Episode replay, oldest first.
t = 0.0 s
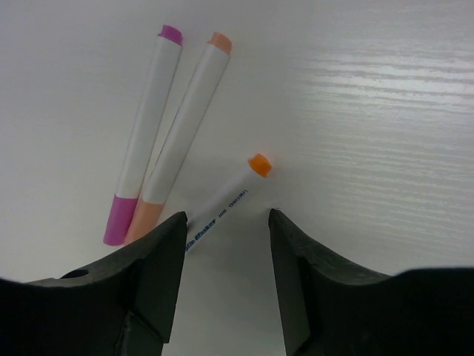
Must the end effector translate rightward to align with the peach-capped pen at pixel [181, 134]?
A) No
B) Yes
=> A
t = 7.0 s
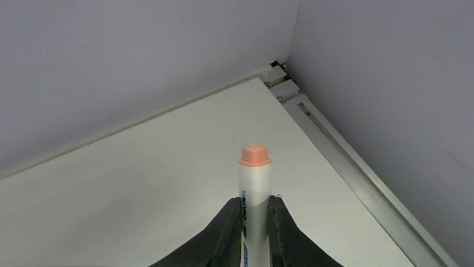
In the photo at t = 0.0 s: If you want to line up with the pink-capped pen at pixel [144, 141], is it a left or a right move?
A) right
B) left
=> B
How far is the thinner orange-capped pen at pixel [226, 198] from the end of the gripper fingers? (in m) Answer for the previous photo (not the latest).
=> 0.010 m
